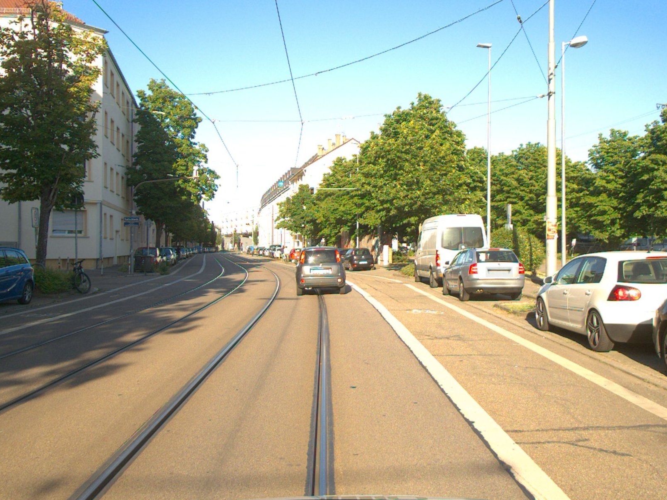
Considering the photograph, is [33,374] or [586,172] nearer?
[33,374]

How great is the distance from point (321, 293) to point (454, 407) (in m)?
16.1

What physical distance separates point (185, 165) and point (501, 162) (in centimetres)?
3991

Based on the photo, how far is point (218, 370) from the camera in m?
8.57

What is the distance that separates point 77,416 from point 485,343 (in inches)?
261

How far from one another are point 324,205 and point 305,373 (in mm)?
67677

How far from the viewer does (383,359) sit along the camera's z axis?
9.27m

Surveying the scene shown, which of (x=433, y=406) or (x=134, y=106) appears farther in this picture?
(x=134, y=106)

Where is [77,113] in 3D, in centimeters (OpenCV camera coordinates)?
(-798, -406, 2099)

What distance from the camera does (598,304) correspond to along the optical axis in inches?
400

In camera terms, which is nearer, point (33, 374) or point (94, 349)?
point (33, 374)

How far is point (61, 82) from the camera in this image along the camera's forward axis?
21320mm

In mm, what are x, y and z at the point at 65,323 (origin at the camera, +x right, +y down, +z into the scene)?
(-5639, 1482, 14194)

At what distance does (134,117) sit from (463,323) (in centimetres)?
5443

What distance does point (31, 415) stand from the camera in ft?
20.6

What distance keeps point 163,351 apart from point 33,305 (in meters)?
11.0

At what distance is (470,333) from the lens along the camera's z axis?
12.2 m

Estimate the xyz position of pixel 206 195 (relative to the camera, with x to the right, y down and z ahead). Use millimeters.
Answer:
(-10196, -4213, 54181)

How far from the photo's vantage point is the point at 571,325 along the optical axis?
11.4 metres

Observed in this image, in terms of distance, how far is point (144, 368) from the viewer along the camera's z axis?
865cm

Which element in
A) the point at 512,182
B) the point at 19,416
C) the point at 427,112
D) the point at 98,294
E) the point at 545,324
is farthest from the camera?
the point at 512,182

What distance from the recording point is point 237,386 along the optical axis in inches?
297

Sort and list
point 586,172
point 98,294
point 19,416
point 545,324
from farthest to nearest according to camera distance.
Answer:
point 586,172 > point 98,294 > point 545,324 > point 19,416
